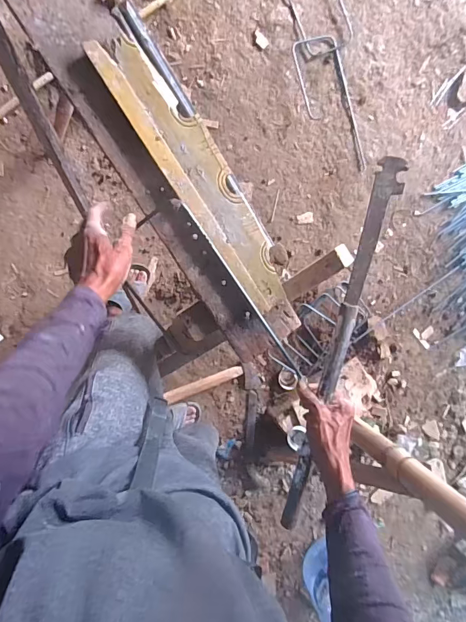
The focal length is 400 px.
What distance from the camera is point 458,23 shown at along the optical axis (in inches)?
56.87

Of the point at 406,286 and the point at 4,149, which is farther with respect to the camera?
the point at 406,286

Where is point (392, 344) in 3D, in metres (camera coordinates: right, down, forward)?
(0.635, 0.133, 1.577)

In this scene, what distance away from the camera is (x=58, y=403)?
1.387ft

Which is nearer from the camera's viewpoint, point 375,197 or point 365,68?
point 375,197

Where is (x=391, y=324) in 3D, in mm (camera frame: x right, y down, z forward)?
(630, 52, 1573)

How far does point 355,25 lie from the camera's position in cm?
136.3

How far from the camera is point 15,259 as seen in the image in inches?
52.02

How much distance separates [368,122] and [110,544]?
4.957ft

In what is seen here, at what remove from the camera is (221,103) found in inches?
52.79

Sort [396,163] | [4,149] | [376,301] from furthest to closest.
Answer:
[376,301]
[4,149]
[396,163]

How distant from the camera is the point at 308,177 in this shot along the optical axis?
4.628ft

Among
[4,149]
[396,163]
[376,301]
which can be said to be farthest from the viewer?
[376,301]

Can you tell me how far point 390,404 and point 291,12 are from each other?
1.487 meters

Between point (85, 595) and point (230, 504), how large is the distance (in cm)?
28.1

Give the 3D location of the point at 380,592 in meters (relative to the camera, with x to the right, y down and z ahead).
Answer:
(0.164, 0.312, 0.440)

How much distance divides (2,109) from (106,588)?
1462 mm

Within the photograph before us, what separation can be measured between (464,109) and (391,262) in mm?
642

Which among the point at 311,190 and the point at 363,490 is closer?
the point at 311,190

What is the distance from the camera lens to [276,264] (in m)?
0.638

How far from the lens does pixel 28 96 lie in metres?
0.685

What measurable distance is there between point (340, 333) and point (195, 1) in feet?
4.233

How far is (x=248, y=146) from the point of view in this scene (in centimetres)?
136.2
